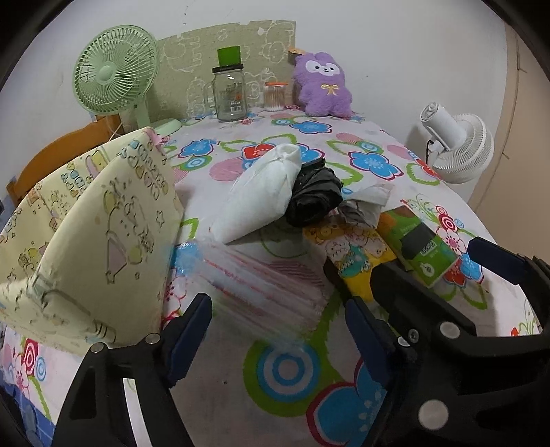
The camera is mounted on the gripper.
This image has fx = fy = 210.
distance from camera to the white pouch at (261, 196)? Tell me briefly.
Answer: 14.0 centimetres.
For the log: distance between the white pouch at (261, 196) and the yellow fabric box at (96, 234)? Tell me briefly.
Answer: That's roughly 10.3 centimetres.
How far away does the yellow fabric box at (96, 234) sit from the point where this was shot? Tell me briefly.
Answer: Close to 6.8 centimetres.
